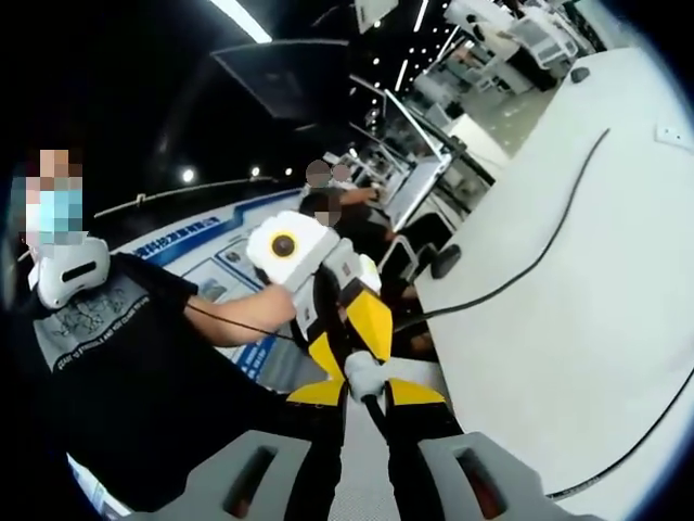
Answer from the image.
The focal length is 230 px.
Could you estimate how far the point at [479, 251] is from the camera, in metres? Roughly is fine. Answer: 0.4 metres
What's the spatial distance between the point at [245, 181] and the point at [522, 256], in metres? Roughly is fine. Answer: 3.4 metres
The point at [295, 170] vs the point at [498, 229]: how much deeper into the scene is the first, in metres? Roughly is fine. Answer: 3.6 metres
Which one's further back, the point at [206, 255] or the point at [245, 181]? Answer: the point at [245, 181]
